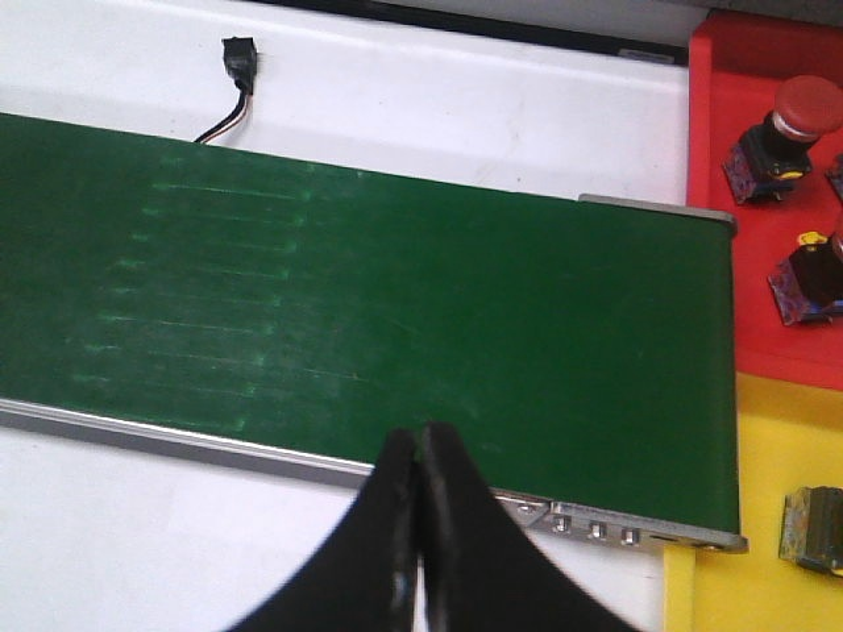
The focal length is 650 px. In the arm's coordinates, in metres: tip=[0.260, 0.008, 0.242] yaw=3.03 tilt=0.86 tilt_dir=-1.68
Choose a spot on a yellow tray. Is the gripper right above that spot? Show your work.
Yellow tray: at (764, 499)
Going straight down, the gripper lands at: (436, 575)
Offset right in the picture: about 0.167 m
Offset up in the picture: about 0.041 m
Picture right, in the arm's axes = (cos(yaw), sin(yaw)) = (cos(3.03), sin(3.03)) = (-0.994, 0.111)
Picture up, in the arm's axes = (-sin(yaw), cos(yaw)) = (-0.111, -0.994)
Move = offset right * picture right + offset up * picture up = 0.167 * (-0.994, 0.111) + 0.041 * (-0.111, -0.994) = (-0.171, -0.022) m
New position = tip + move = (0.260, 0.008) + (-0.171, -0.022) = (0.089, -0.014) m
Length of the move = sqrt((-0.171)^2 + (-0.022)^2) = 0.172 m
Lined up (within 0.02 m)? 0.172 >= 0.02, so no
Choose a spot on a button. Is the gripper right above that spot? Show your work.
Button: at (814, 529)
Going straight down, the gripper lands at: (436, 575)
Offset right in the picture: about 0.173 m
Offset up in the picture: about 0.021 m
Picture right, in the arm's axes = (cos(yaw), sin(yaw)) = (cos(3.03), sin(3.03)) = (-0.994, 0.111)
Picture up, in the arm's axes = (-sin(yaw), cos(yaw)) = (-0.111, -0.994)
Move = offset right * picture right + offset up * picture up = 0.173 * (-0.994, 0.111) + 0.021 * (-0.111, -0.994) = (-0.174, -0.002) m
New position = tip + move = (0.260, 0.008) + (-0.174, -0.002) = (0.086, 0.006) m
Length of the move = sqrt((-0.174)^2 + (-0.002)^2) = 0.174 m
Lined up (within 0.02 m)? 0.174 >= 0.02, so no
